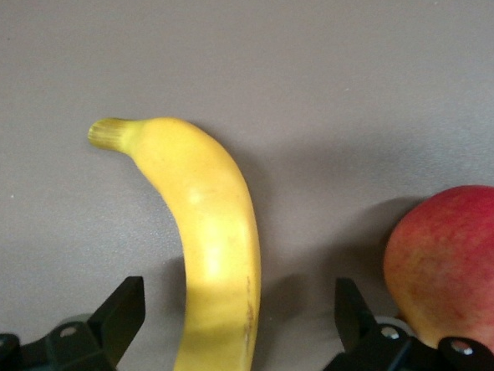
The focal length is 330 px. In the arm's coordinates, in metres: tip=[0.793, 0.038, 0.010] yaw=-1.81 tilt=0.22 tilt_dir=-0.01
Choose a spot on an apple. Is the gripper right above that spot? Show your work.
Apple: pixel (455, 254)
Spot straight below the gripper: (239, 296)
Gap right in the picture ≈ 0.082 m
Gap up in the picture ≈ 0.027 m
Picture right, in the arm's axes = (cos(yaw), sin(yaw)) = (cos(-1.81), sin(-1.81)) = (-0.237, -0.972)
Picture up, in the arm's axes = (-sin(yaw), cos(yaw)) = (0.972, -0.237)
Move = gap right × picture right + gap up × picture up = 0.082 × (-0.237, -0.972) + 0.027 × (0.972, -0.237) = (0.007, -0.086) m
Target = tip + move = (0.793, 0.038) + (0.007, -0.086) = (0.800, -0.048) m
Length of the move = √(0.007² + (-0.086)²) = 0.086 m
Lined up (within 0.02 m)? 0.086 ≥ 0.02, so no
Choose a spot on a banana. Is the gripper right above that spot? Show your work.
Banana: pixel (196, 177)
Spot straight below the gripper: (239, 296)
Gap right in the picture ≈ -0.016 m
Gap up in the picture ≈ 0.059 m
Picture right, in the arm's axes = (cos(yaw), sin(yaw)) = (cos(-1.81), sin(-1.81)) = (-0.237, -0.972)
Picture up, in the arm's axes = (-sin(yaw), cos(yaw)) = (0.972, -0.237)
Move = gap right × picture right + gap up × picture up = -0.016 × (-0.237, -0.972) + 0.059 × (0.972, -0.237) = (0.061, 0.002) m
Target = tip + move = (0.793, 0.038) + (0.061, 0.002) = (0.854, 0.040) m
Length of the move = √(0.061² + 0.002²) = 0.061 m
Lined up (within 0.02 m)? 0.061 ≥ 0.02, so no
